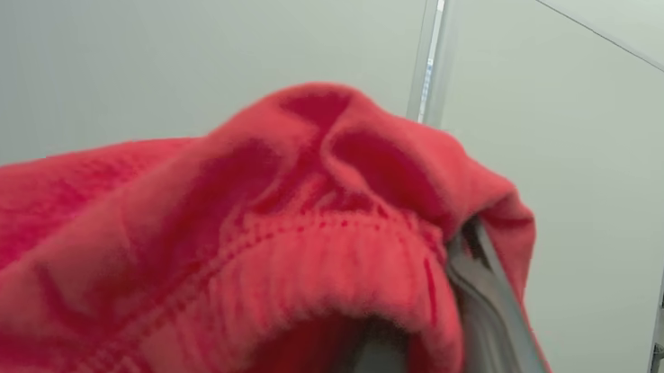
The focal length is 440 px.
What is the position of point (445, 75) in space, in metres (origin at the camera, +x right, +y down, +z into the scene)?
(0.245, -0.242, 0.916)

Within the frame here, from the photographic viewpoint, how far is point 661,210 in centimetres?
123.3

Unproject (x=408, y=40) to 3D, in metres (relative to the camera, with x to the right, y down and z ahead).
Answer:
(0.155, -0.295, 0.867)

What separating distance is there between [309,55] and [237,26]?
0.404 feet

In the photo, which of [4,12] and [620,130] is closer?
[4,12]

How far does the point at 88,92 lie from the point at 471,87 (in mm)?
703

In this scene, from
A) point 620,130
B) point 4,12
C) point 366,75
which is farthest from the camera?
point 620,130

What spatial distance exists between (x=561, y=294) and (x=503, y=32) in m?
0.687

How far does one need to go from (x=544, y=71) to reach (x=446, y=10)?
33.0 cm

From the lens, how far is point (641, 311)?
1198mm

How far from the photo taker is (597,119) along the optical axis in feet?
3.658

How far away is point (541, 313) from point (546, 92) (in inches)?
22.29

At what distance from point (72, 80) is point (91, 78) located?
0.072 feet

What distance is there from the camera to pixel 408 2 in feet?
2.823

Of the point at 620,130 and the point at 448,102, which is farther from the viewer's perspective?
the point at 620,130

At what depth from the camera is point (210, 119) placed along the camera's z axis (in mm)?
733

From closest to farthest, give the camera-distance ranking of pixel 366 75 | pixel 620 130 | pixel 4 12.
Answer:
pixel 4 12 → pixel 366 75 → pixel 620 130

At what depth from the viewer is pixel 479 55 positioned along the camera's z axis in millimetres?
951

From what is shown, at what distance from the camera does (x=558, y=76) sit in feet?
3.455

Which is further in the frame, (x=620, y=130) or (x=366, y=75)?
(x=620, y=130)

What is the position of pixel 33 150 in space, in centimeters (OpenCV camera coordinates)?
(-38.6, -4.8, 65.3)

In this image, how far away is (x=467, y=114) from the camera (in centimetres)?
94.5

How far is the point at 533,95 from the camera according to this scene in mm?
1023
